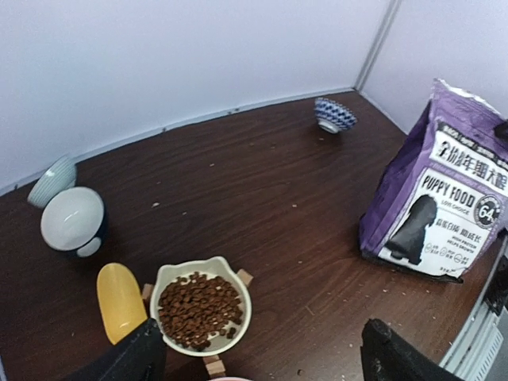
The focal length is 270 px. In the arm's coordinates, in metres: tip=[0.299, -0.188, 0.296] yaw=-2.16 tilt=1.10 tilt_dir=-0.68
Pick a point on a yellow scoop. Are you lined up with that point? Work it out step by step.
Yellow scoop: at (121, 302)
Spot straight below the gripper: (224, 365)
Offset right in the picture: about -0.142 m
Offset up in the picture: about 0.061 m
Picture right, in the arm's axes = (cos(yaw), sin(yaw)) = (cos(-2.16), sin(-2.16)) = (-0.556, -0.831)
Picture up, in the arm's axes = (-sin(yaw), cos(yaw)) = (0.831, -0.556)
Move = offset right * picture right + offset up * picture up = -0.142 * (-0.556, -0.831) + 0.061 * (0.831, -0.556) = (0.130, 0.084) m
Target = tip + move = (0.299, -0.188) + (0.130, 0.084) = (0.429, -0.104) m
Distance to move = sqrt(0.130^2 + 0.084^2) = 0.155 m
Lined up (within 0.02 m)? 0.155 >= 0.02, so no
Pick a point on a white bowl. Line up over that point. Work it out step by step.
White bowl: at (59, 178)
Spot straight below the gripper: (224, 365)
Offset right in the picture: about -0.299 m
Offset up in the picture: about 0.222 m
Picture right, in the arm's axes = (cos(yaw), sin(yaw)) = (cos(-2.16), sin(-2.16)) = (-0.556, -0.831)
Picture up, in the arm's axes = (-sin(yaw), cos(yaw)) = (0.831, -0.556)
Move = offset right * picture right + offset up * picture up = -0.299 * (-0.556, -0.831) + 0.222 * (0.831, -0.556) = (0.351, 0.125) m
Target = tip + move = (0.299, -0.188) + (0.351, 0.125) = (0.650, -0.063) m
Distance to move = sqrt(0.351^2 + 0.125^2) = 0.373 m
Lined up before moving (within 0.02 m)? 0.373 >= 0.02, so no
